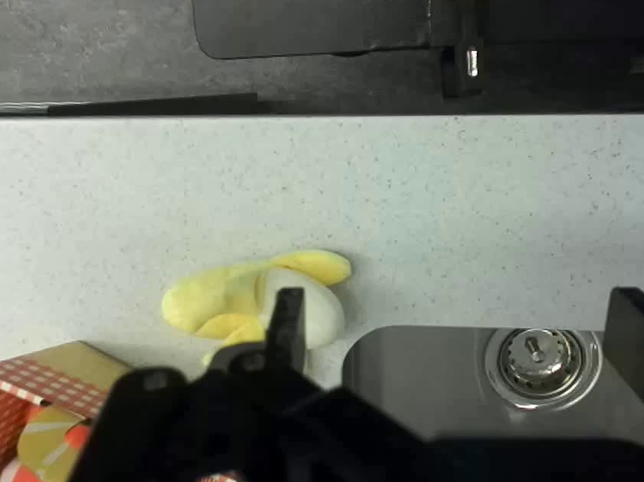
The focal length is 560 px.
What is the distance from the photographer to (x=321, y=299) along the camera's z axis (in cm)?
37.2

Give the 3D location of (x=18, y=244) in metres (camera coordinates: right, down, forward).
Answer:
(-0.231, 0.003, 0.438)

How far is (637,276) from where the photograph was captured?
37.9 cm

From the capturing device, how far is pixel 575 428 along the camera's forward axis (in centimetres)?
58.2

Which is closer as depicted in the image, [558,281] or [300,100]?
[558,281]

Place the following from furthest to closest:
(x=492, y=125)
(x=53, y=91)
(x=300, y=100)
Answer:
1. (x=53, y=91)
2. (x=300, y=100)
3. (x=492, y=125)

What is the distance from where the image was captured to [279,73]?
1202mm

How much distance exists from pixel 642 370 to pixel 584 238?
0.861 feet

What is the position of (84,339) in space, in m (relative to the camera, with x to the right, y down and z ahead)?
(-0.188, 0.079, 0.455)

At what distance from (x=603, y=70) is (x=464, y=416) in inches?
32.16

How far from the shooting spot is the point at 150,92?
125.6cm

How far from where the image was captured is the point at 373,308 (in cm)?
41.3

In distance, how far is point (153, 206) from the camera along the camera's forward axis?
41.3cm

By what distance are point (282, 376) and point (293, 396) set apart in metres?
0.011

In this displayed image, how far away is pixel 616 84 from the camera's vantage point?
3.534ft

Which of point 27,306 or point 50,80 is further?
point 50,80

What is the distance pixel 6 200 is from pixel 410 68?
35.67 inches

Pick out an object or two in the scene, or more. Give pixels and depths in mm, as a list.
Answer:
- table (503, 211): 378 mm
- sink (419, 372): 582 mm
- plush banana (240, 287): 370 mm
